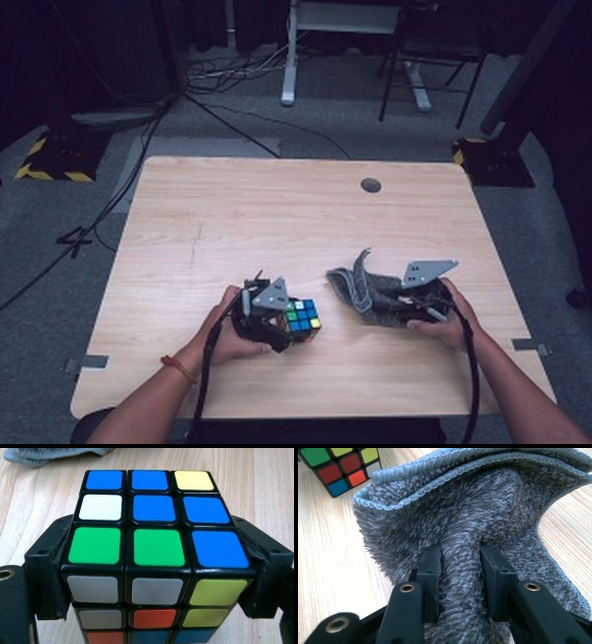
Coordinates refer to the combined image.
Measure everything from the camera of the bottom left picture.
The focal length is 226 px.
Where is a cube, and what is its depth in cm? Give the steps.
Position in the image: (153, 547)
Opposite edges: (61, 557), (247, 557)
Span in pixels = 247 - 61 = 186 px
True span ~ 5.9 cm
Depth = focal length * true span / span in pixels = 226 * 5.9 / 186 = 7.2 cm
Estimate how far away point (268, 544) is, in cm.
7.5
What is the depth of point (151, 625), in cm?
8.6
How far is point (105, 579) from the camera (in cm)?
6.9
